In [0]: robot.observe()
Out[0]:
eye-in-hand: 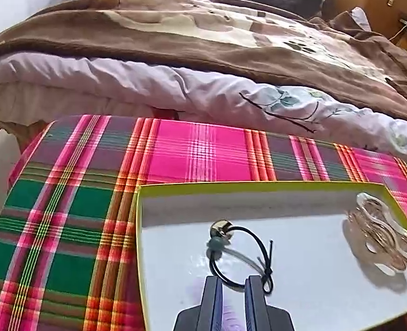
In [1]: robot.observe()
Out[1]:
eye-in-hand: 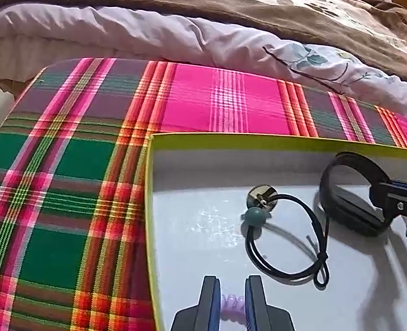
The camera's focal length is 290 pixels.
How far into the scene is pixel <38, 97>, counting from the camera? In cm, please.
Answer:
24.1 cm.
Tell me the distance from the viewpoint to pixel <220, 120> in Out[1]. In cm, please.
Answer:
25.0 cm.
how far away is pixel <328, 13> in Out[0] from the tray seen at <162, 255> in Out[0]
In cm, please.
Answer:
274.1 cm.
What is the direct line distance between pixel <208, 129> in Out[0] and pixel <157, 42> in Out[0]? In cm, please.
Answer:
49.3 cm.
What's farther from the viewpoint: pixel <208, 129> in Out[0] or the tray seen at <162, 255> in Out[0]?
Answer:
Pixel <208, 129> in Out[0].
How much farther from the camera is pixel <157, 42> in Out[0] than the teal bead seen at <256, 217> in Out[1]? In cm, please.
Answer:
58.4 cm.
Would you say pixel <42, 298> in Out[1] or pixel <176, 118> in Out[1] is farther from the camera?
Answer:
Pixel <176, 118> in Out[1].
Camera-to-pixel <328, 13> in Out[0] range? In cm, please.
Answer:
223.4 cm.
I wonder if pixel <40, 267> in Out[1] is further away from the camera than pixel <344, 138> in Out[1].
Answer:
No.
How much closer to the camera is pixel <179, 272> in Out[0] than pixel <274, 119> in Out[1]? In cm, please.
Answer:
4.7 cm.
